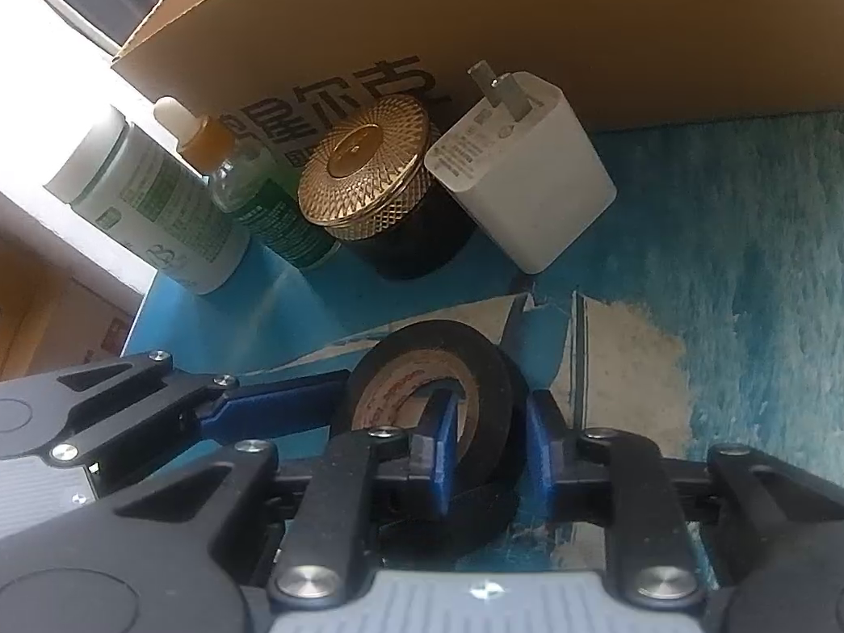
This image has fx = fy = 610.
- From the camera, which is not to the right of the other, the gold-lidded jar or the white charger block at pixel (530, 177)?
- The gold-lidded jar
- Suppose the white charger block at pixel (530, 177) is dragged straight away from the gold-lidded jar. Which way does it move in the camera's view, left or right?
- Right
